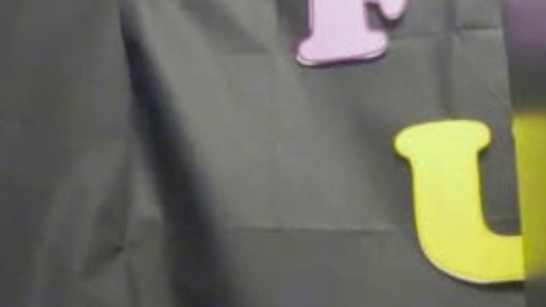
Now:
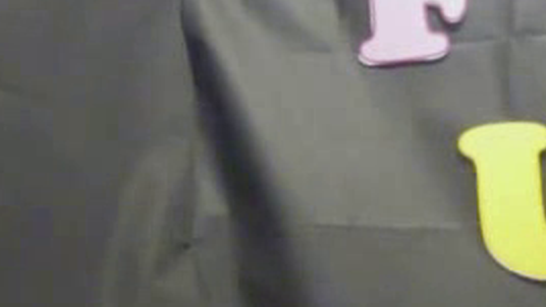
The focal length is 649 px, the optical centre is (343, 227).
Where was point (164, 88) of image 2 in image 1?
[100, 92]
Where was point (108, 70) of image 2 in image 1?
[40, 76]
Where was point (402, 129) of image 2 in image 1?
[338, 129]
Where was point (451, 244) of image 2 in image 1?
[384, 247]
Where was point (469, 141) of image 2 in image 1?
[406, 140]
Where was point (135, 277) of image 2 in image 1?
[65, 281]
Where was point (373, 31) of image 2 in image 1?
[312, 30]
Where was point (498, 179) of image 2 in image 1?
[435, 179]
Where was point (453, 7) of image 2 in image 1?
[392, 3]
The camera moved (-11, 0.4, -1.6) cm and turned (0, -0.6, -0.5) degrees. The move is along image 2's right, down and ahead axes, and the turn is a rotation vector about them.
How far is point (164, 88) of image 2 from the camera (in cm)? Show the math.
In image 1: (100, 92)
Lens distortion: too large to triangulate
Estimated depth ≈ 121.2 cm
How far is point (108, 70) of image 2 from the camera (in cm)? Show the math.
In image 1: (40, 76)
Lens distortion: too large to triangulate
Estimated depth ≈ 105.1 cm
